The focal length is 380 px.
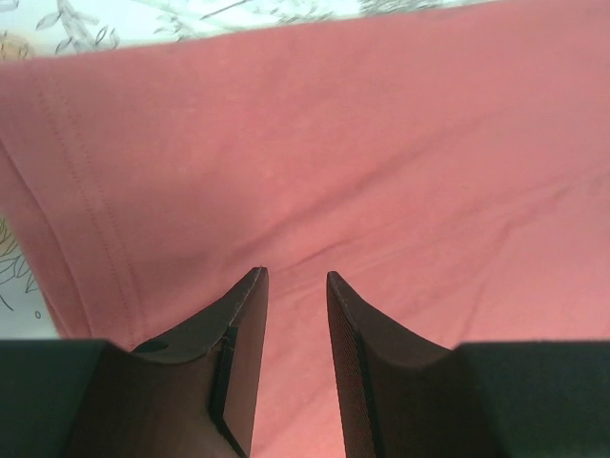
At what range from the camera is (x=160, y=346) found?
7.3cm

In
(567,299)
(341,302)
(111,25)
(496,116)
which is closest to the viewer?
(341,302)

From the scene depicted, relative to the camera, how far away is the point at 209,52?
0.153m

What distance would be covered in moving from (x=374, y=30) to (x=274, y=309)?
149 mm

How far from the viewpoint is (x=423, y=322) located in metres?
0.252

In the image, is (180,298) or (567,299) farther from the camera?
(567,299)

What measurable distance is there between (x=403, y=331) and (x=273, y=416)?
0.550 feet

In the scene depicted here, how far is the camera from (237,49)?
15.7cm

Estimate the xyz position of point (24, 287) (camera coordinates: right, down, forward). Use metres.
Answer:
(-0.112, 0.023, 0.151)

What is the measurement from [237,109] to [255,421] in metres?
0.174

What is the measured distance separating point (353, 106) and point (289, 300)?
10.6 centimetres

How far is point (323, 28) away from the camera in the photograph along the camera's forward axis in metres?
0.168

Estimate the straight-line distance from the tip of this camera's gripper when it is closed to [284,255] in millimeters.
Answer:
46

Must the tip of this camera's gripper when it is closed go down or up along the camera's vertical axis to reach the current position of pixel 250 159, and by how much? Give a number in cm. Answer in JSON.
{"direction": "up", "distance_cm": 5.1}

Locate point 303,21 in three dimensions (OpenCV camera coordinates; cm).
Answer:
(0.3, -9.4, 16.5)

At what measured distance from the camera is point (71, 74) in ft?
0.448

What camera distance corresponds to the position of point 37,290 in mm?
153

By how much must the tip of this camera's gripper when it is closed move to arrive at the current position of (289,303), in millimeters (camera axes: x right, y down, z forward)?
(-3, 21, 55)

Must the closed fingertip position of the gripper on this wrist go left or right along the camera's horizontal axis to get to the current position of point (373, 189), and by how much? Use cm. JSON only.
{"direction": "right", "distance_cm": 4.3}

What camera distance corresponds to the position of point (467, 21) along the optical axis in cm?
19.7

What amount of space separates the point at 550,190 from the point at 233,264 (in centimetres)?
23.1

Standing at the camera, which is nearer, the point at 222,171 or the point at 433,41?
the point at 222,171

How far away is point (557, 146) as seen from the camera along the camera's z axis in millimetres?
253

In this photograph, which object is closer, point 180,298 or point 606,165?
point 180,298

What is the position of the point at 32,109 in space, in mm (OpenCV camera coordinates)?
(-97, -45, 135)

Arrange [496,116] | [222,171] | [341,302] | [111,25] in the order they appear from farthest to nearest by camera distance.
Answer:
[496,116] → [222,171] → [111,25] → [341,302]

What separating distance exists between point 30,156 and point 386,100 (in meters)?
0.160
